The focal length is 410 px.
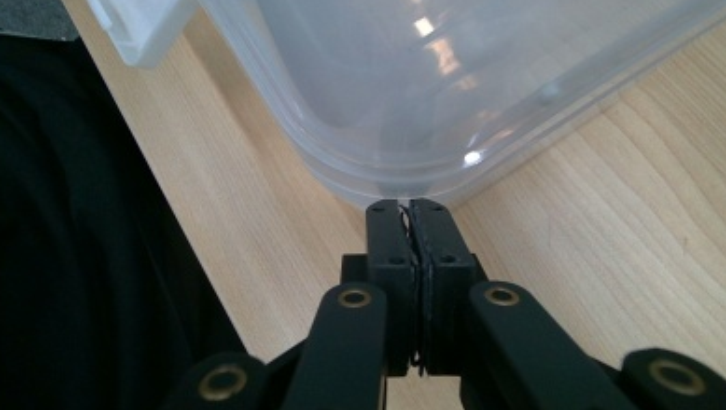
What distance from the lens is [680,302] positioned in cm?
19.7

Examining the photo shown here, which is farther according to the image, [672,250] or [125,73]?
[125,73]

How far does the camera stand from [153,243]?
0.25 metres

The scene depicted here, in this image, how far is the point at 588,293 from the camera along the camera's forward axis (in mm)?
202

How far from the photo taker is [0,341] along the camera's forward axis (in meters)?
0.20

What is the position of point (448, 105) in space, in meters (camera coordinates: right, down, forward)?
(0.050, -0.058, 0.235)

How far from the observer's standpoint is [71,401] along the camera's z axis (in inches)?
8.28

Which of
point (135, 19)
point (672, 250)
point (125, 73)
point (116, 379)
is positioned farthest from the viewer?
point (125, 73)

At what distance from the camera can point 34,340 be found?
0.676 ft

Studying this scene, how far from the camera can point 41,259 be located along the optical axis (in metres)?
0.22

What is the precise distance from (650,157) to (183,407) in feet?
0.80

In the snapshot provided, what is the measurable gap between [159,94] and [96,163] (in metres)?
0.06

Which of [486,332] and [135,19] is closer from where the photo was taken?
[486,332]

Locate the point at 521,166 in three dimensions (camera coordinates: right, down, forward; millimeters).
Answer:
(86, -21, 218)

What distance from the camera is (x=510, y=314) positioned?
0.07 m

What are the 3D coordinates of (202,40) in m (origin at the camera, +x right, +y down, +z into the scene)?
(-0.100, -0.103, 0.253)

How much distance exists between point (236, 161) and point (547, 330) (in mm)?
205

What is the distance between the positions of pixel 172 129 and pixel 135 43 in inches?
2.72

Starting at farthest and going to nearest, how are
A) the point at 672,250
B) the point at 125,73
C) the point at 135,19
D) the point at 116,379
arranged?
the point at 125,73, the point at 116,379, the point at 672,250, the point at 135,19

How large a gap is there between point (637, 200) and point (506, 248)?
74 millimetres

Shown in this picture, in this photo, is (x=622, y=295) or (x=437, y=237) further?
(x=622, y=295)

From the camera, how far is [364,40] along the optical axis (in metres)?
0.25

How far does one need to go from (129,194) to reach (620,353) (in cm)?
28.5
